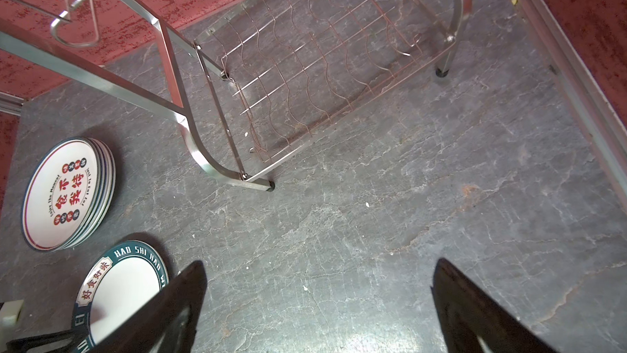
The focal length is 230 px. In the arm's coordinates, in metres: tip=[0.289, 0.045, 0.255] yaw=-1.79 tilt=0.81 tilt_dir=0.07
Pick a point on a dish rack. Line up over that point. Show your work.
Dish rack: pixel (339, 29)
Going straight down, the gripper lands at: (367, 239)
Gap right in the image ≈ -0.028 m
Gap up in the image ≈ 0.326 m
Image right, in the arm's axes = (cos(yaw), sin(yaw)) = (cos(-1.79), sin(-1.79)) = (-0.217, -0.976)
Image up, in the arm's axes = (-sin(yaw), cos(yaw)) = (0.976, -0.217)
Move = gap right × image right + gap up × image up = -0.028 × (-0.217, -0.976) + 0.326 × (0.976, -0.217) = (0.324, -0.043) m
New position = tip + move = (0.289, 0.045) + (0.324, -0.043) = (0.613, 0.002) m
Length of the move = √(0.324² + (-0.043)²) = 0.327 m
Lined up before the move (within 0.02 m)? 0.327 ≥ 0.02, so no
